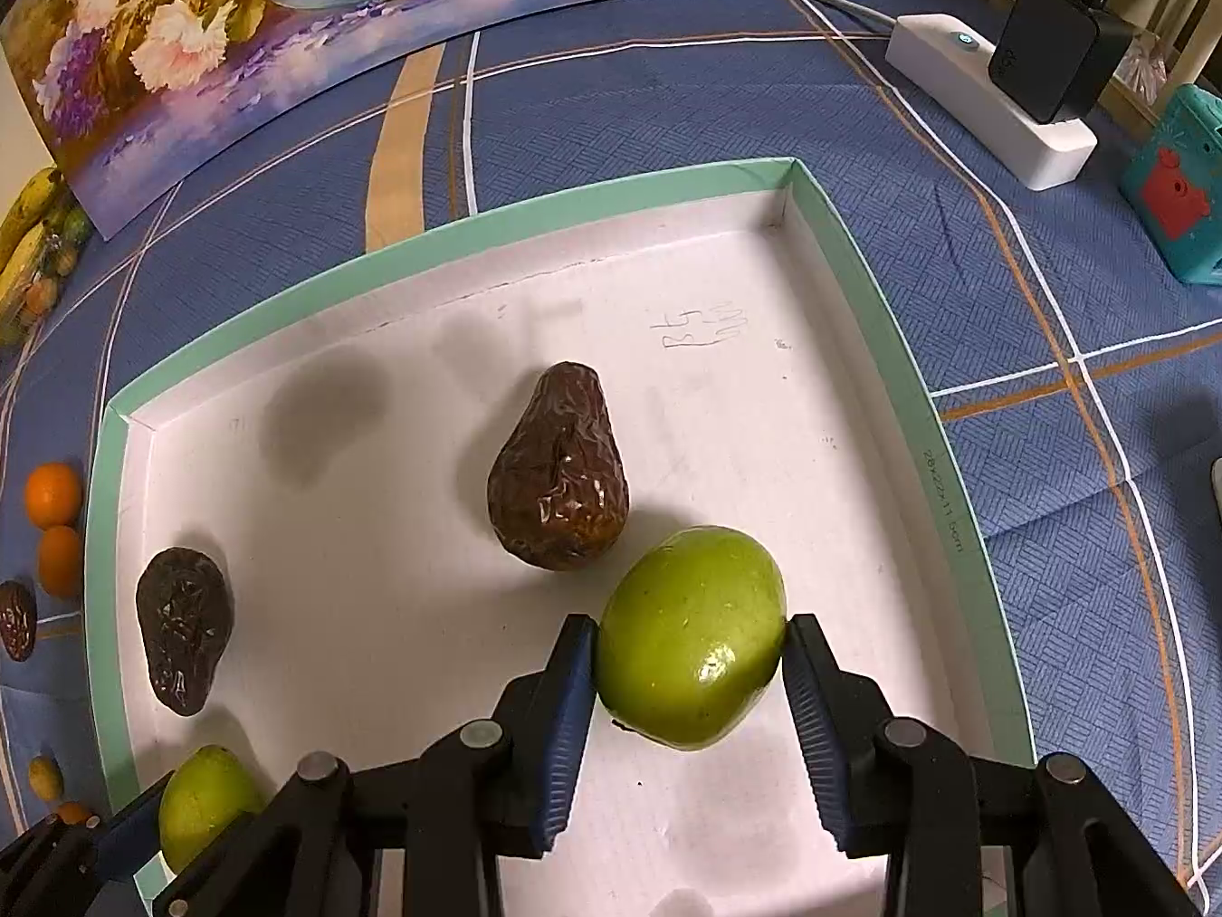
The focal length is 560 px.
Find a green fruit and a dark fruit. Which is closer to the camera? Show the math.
Green fruit: at (690, 639), depth ~ 9.4 cm
Dark fruit: at (554, 483), depth ~ 11.9 cm
Depths: 9.4 < 11.9
Answer: green fruit
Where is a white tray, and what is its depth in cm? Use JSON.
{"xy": [318, 443], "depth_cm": 15.7}
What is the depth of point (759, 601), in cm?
10.2
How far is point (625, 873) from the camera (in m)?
0.121
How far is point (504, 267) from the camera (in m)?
0.166
